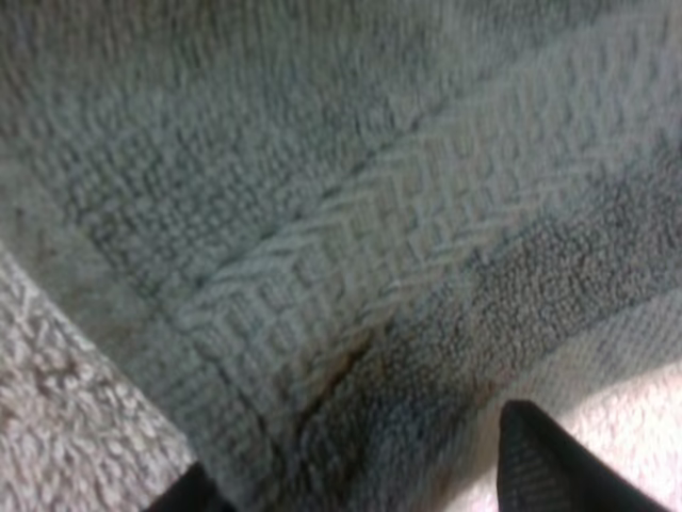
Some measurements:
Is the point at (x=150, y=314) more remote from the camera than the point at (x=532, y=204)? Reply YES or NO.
NO
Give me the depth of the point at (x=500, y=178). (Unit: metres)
The point at (x=500, y=178) is at a depth of 0.107 meters.
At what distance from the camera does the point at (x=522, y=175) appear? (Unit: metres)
The photo places the point at (x=522, y=175) at a depth of 0.108 meters.
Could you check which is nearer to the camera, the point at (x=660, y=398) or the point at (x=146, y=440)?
Of the point at (x=146, y=440) and the point at (x=660, y=398), the one nearer the lens is the point at (x=146, y=440).
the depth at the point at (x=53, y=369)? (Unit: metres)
In camera coordinates, the point at (x=53, y=369) has a depth of 0.090 meters.
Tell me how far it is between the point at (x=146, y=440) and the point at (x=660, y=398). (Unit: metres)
The straight-line distance between the point at (x=146, y=440) and the point at (x=660, y=398) is 0.100 meters.
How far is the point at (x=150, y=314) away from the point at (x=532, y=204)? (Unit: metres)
The 3D distance between the point at (x=150, y=314) and the point at (x=532, y=204) comes to 0.064 meters.
